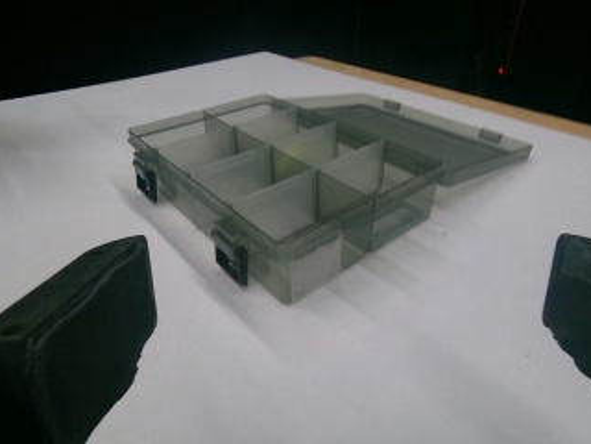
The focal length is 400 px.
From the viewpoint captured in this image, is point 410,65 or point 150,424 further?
point 410,65

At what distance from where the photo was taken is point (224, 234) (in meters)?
0.213

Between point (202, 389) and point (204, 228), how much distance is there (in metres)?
0.109

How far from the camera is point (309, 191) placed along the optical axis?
0.247 metres

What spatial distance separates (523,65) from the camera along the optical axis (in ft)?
5.249

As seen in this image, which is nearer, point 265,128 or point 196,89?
point 265,128

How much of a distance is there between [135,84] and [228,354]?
0.485m

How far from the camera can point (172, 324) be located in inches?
7.99

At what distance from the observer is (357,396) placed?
168mm

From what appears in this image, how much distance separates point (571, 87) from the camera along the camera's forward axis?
4.853 feet

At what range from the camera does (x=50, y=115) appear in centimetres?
46.0

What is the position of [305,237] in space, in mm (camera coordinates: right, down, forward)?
(5, 7, 190)

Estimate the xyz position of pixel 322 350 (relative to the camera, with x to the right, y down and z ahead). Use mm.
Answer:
(13, 60, 187)

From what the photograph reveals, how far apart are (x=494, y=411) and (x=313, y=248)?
103mm

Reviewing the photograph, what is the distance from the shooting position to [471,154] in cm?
33.9

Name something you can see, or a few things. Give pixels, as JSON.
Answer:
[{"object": "box", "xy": [292, 174]}]

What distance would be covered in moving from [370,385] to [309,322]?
44 mm

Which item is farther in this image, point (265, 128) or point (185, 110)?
point (185, 110)
